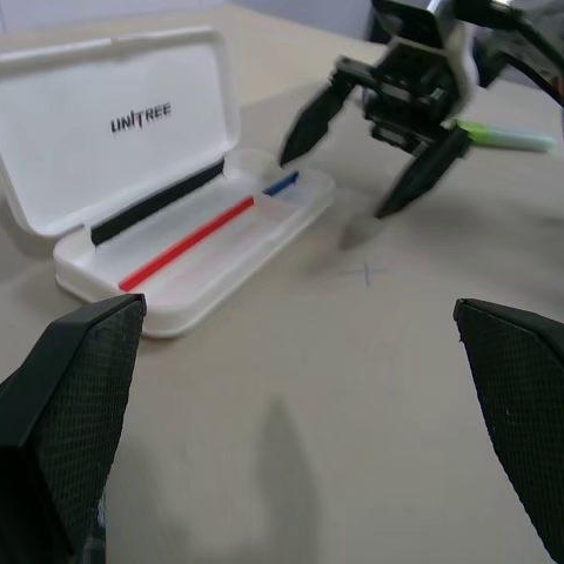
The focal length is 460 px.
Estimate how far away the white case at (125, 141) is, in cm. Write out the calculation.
Physical span ≈ 14.0 cm
Edge pixels: (53, 47), (238, 287)
Apparent span = sqrt((238 - 53)^2 + (287 - 47)^2) = 303 px
Depth = focal length * physical span / apparent span = 460 * 14.0 / 303 = 21.3 cm
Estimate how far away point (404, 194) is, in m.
0.27
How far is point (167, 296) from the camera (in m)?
0.23
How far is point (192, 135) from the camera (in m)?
0.28
